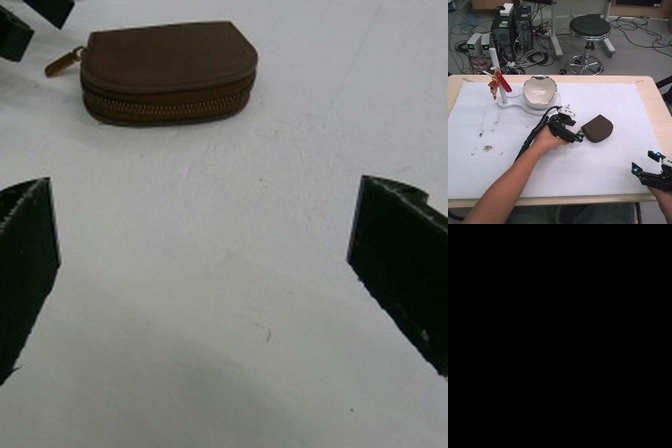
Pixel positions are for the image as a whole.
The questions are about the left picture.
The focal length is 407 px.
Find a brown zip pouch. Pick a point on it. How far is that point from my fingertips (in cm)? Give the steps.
Where the fingertips would meet: pixel (203, 247), depth ~ 11.2 cm
Brown zip pouch: pixel (169, 70), depth ~ 23.1 cm
Ahead = object depth - fingertip depth = 23.1 - 11.2 = 11.9 cm
Right of the fingertips ~ -1.0 cm
Down from the fingertips ~ -9.4 cm
Straight-line distance = sqrt(ahead**2 + right**2 + down**2) = sqrt(11.9**2 + (-1.0)**2 + (-9.4)**2) = 15.2 cm
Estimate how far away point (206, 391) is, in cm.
13.7
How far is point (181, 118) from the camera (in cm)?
23.4
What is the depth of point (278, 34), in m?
0.326
